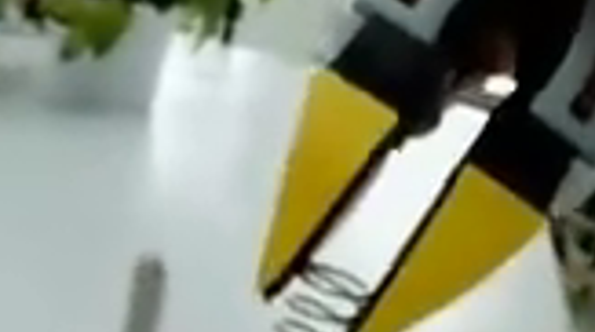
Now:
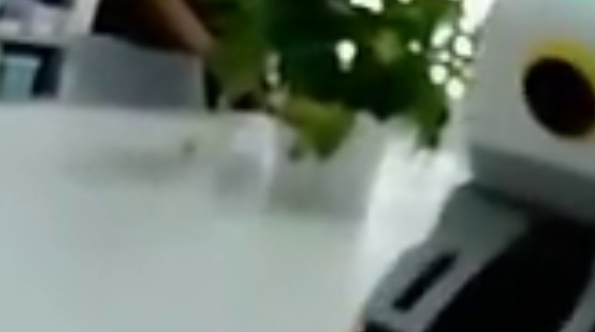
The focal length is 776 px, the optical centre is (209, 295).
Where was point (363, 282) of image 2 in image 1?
[146, 185]
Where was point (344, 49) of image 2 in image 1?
out of view
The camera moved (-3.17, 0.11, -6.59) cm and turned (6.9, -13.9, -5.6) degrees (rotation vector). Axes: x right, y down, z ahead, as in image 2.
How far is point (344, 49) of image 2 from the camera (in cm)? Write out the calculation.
In image 1: out of view, so can't triangulate
Estimated depth ≈ 89.8 cm
